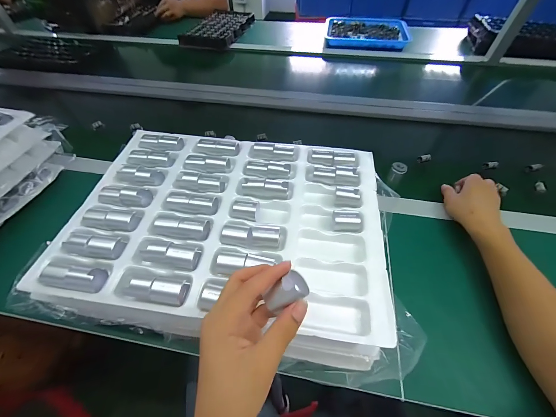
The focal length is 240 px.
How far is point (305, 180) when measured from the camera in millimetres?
394

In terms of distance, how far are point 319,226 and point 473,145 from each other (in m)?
0.910

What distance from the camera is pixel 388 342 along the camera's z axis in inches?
10.15

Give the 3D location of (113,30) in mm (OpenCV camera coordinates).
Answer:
(-731, -791, 1076)

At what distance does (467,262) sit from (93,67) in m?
1.465

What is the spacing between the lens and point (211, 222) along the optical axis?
34.9cm

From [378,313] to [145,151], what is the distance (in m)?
0.438

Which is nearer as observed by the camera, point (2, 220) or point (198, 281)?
point (198, 281)

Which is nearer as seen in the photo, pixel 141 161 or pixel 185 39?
pixel 141 161

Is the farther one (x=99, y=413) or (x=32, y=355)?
(x=99, y=413)

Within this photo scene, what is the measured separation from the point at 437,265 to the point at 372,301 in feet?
0.912

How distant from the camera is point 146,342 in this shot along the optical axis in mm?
340

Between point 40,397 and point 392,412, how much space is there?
987 millimetres

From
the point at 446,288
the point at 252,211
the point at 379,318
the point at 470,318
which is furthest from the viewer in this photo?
the point at 446,288

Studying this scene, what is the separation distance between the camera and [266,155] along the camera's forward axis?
1.435 feet

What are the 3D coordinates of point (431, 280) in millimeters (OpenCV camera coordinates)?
(305, 143, 479)

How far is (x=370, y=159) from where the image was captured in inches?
16.79

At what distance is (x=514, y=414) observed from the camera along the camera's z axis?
0.302m

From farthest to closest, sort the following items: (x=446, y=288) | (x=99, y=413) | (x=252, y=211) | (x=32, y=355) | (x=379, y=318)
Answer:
(x=99, y=413), (x=32, y=355), (x=446, y=288), (x=252, y=211), (x=379, y=318)

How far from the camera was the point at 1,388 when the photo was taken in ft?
2.158

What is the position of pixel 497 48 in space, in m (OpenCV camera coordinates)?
(0.759, -0.554, 0.836)

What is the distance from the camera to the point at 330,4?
87.30 inches

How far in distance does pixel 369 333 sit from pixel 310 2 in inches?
113.14
